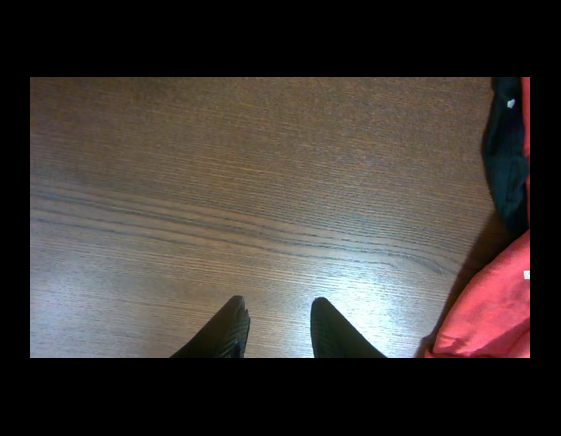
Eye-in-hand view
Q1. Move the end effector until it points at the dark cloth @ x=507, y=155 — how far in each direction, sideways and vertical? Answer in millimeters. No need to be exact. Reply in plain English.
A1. To face the dark cloth @ x=507, y=155 head-on, the hand should translate 174 mm right and 34 mm up.

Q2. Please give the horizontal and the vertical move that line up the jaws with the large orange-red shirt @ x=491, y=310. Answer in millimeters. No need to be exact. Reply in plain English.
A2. The in-plane displacement between the gripper axis and the large orange-red shirt @ x=491, y=310 amounts to 187 mm right and 95 mm down.

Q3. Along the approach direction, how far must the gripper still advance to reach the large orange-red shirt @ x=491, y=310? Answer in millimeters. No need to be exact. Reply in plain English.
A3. Only counting the approach direction, the large orange-red shirt @ x=491, y=310 is forward of the fingertip plane by 96 mm.

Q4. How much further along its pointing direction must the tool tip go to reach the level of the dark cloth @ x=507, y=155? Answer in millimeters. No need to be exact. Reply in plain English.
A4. The fingertips would draw even with the dark cloth @ x=507, y=155 after a forward move of 122 mm.

